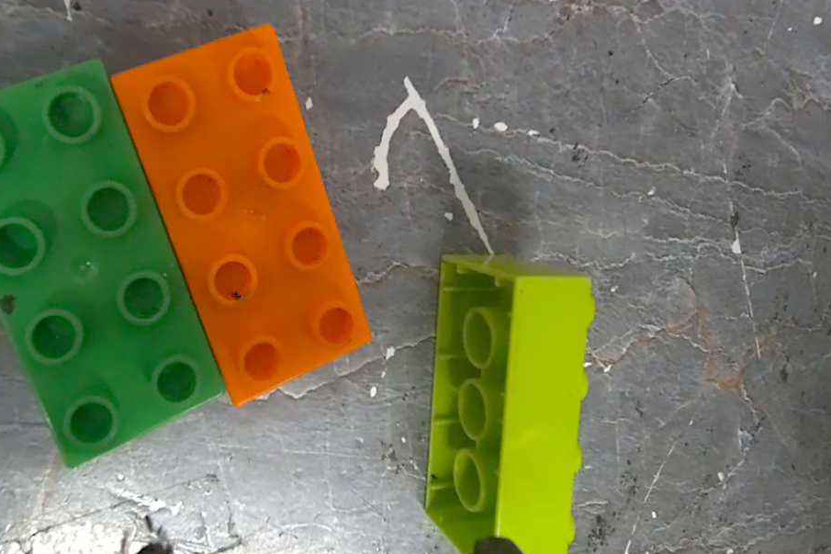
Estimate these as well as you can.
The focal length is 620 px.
Prompt: Is the orange brick at (214,117) more than 0.49 inches wide, edge to edge?
A: Yes
B: No
Response: A

Prompt: What is the length of the orange brick at (214,117) at its widest or tallest, whichever is longer?
A: 1.4 inches
B: 0.8 inches
C: 4.3 inches
D: 2.4 inches
Response: D

